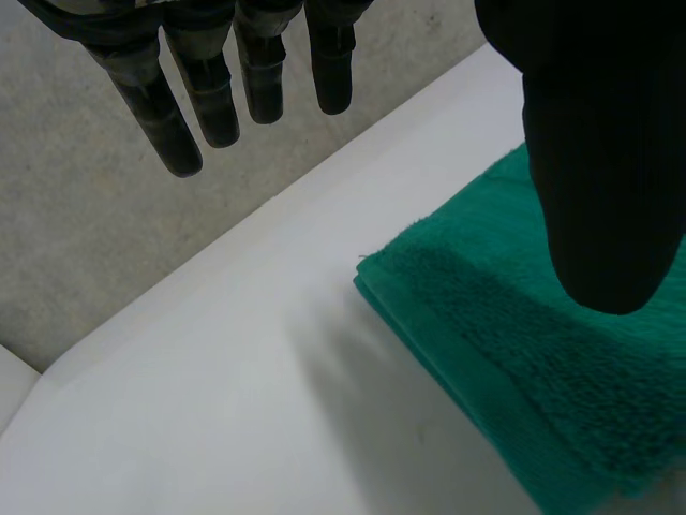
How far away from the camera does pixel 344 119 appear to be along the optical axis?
2.081 ft

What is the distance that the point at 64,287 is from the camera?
0.594 metres

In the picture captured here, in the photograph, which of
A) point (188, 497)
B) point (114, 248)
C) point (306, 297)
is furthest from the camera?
point (114, 248)

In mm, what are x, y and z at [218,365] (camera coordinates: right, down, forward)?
(-91, 76, 305)

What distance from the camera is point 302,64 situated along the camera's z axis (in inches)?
23.34

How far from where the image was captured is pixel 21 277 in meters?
0.575

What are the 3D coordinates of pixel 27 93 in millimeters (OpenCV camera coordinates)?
(-389, -205, 512)

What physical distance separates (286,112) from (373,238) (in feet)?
1.182

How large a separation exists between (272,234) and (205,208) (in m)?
0.185

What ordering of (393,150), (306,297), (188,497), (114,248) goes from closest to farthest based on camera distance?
(188,497)
(306,297)
(393,150)
(114,248)

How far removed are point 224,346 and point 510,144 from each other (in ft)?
0.877

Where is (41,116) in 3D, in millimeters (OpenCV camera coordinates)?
(-380, -182, 523)

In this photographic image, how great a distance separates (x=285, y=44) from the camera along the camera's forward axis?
0.579 metres

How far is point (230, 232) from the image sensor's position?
61.8 centimetres

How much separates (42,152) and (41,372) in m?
0.320

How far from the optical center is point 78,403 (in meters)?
0.414

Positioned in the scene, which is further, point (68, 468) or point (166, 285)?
point (166, 285)

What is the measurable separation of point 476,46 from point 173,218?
0.535 metres

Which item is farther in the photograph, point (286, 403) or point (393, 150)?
point (393, 150)

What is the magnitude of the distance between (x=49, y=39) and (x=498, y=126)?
529mm

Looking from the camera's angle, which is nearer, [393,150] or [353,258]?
[353,258]

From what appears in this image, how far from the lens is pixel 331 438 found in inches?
7.40

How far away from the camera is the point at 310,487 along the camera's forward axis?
0.568ft
